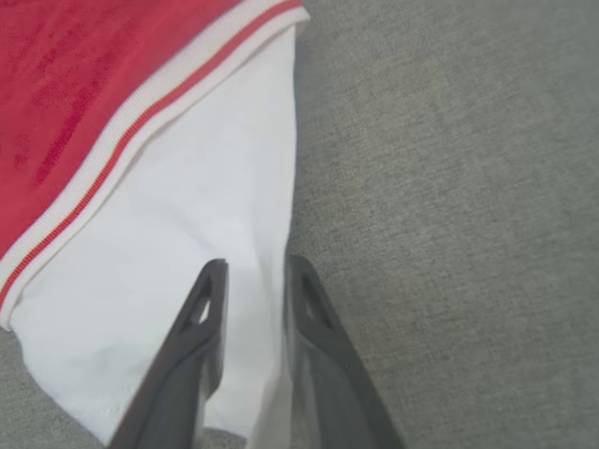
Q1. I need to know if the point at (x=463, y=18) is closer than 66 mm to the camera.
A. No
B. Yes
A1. A.

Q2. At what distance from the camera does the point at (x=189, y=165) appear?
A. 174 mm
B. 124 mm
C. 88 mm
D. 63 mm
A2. B.

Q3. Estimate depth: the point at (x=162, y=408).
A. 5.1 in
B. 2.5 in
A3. B.

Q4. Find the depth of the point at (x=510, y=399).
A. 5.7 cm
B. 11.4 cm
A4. B.

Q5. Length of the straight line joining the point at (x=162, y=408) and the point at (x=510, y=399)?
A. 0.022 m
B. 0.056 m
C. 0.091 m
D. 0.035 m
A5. C.

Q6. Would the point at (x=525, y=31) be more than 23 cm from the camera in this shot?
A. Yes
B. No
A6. B.

